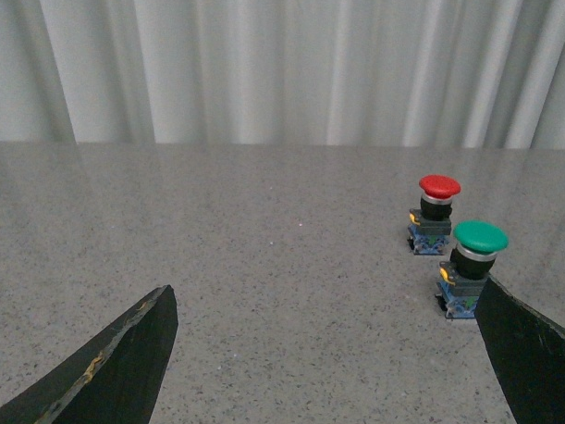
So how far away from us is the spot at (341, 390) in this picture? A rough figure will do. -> about 0.24 m
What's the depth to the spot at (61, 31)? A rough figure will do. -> about 0.61 m
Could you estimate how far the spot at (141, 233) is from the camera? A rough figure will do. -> about 0.41 m
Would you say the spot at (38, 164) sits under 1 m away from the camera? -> yes
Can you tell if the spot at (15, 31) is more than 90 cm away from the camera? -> no
